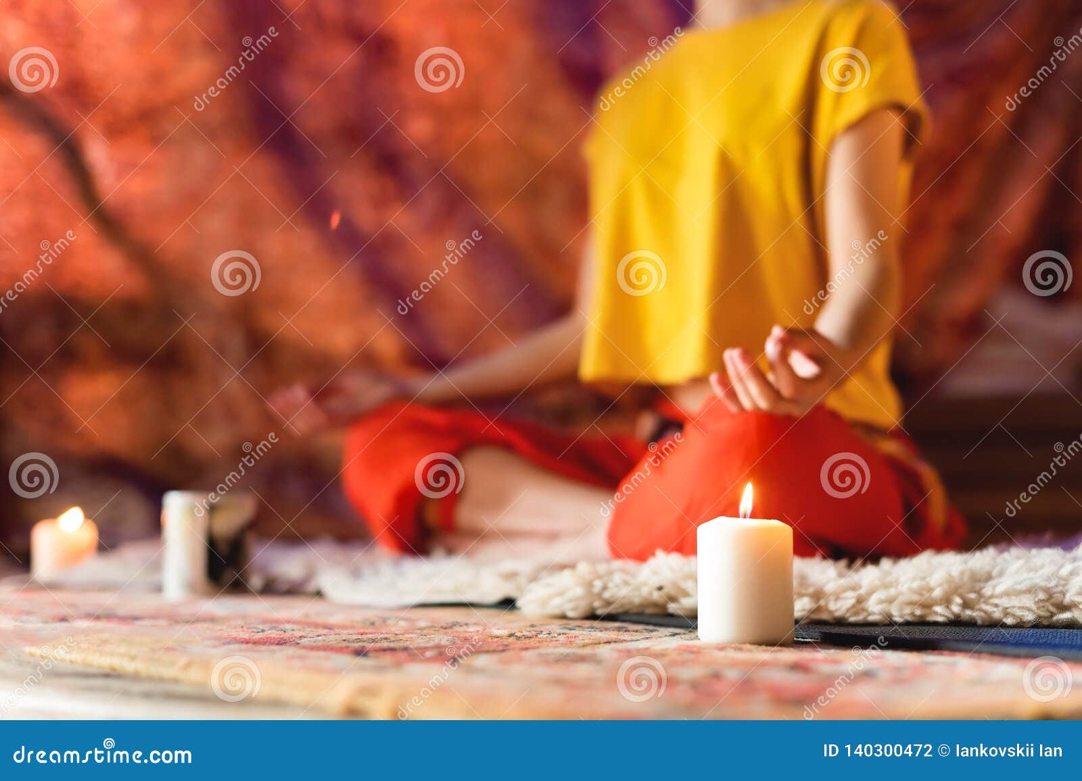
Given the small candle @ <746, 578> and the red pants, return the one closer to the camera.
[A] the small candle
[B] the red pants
A
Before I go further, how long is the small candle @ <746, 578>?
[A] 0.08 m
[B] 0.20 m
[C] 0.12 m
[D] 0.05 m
C
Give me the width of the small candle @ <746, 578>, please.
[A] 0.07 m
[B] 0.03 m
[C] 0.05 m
A
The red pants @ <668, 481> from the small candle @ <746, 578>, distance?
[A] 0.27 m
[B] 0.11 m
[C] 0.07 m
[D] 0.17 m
A
